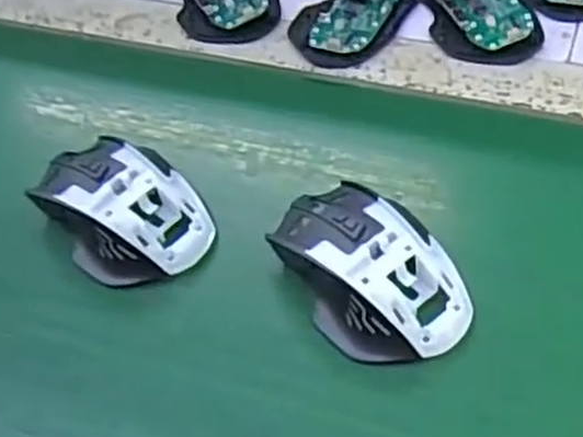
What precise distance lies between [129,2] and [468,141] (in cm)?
29.6

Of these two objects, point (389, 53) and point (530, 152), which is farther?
point (389, 53)

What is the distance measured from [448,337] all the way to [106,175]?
0.21 metres

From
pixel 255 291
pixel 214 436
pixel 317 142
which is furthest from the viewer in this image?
pixel 317 142

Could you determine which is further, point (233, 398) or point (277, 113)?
point (277, 113)

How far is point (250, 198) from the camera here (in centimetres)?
46.8

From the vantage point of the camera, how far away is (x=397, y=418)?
371 millimetres

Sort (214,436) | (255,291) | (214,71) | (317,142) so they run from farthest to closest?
1. (214,71)
2. (317,142)
3. (255,291)
4. (214,436)

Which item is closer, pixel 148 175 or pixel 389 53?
pixel 148 175

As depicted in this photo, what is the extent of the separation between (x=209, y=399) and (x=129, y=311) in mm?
70

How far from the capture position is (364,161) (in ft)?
1.58

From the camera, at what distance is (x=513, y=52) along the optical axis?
0.52 meters

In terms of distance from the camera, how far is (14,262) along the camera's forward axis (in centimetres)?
46.3

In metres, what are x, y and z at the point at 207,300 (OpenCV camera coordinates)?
(-0.044, 0.044, 0.436)

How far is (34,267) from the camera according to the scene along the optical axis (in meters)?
0.46

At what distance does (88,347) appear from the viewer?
42.8cm

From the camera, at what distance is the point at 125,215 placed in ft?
1.45

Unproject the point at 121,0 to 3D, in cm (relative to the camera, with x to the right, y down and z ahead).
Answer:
(-13.1, -16.8, 62.0)

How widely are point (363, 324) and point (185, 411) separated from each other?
3.78 inches

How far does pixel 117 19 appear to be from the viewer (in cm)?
60.7

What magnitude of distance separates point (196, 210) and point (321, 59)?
0.513 ft

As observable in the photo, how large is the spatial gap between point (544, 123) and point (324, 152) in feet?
0.45

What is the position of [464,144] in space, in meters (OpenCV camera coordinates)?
(0.105, -0.045, 0.478)
